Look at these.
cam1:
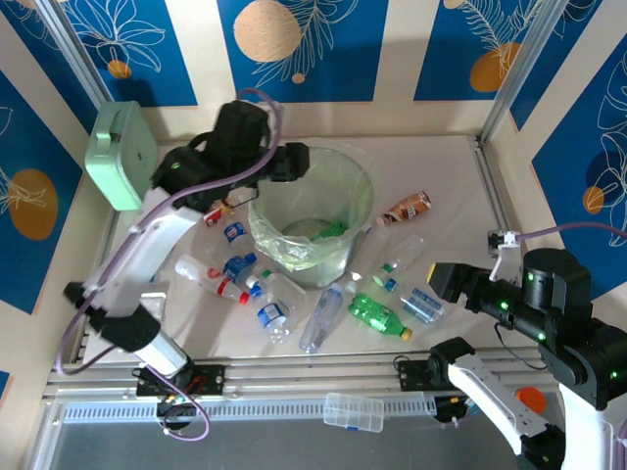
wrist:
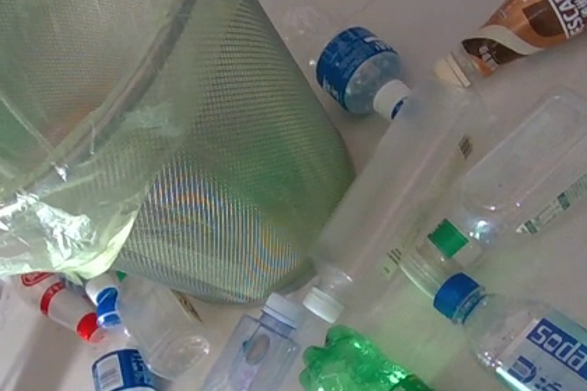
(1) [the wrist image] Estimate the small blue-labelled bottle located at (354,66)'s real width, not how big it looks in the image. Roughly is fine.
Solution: The small blue-labelled bottle located at (354,66) measures 62 mm across.
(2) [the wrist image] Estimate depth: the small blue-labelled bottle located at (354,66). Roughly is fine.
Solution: The estimated depth of the small blue-labelled bottle located at (354,66) from the camera is 467 mm.
